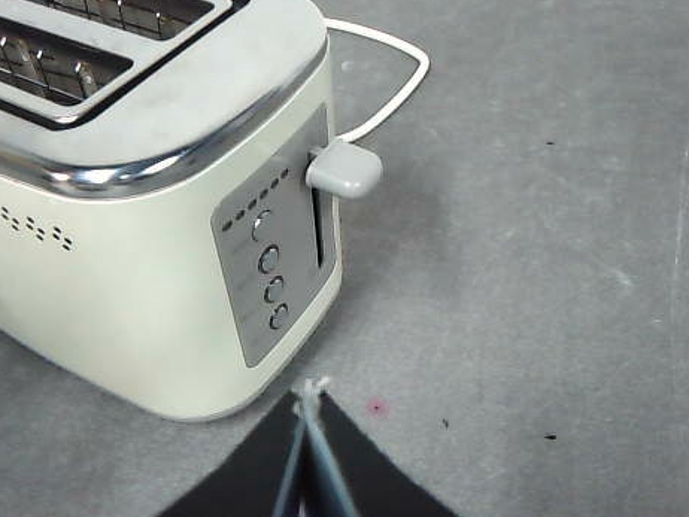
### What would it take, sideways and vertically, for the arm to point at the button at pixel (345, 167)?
Right by 0.5 inches / up by 0.4 inches

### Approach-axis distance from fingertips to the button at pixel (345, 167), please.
Approx. 6.9 inches

